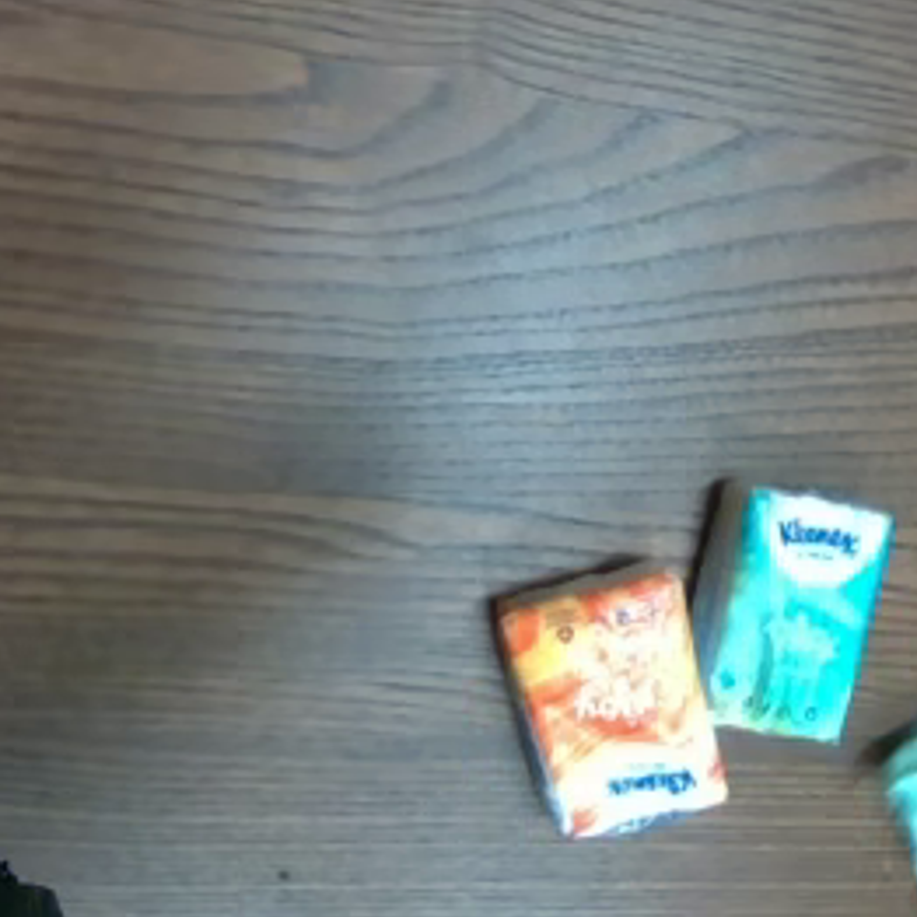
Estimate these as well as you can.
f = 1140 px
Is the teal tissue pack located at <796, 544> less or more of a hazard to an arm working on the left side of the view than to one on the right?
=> less
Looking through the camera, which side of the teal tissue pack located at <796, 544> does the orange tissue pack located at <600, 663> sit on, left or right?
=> left
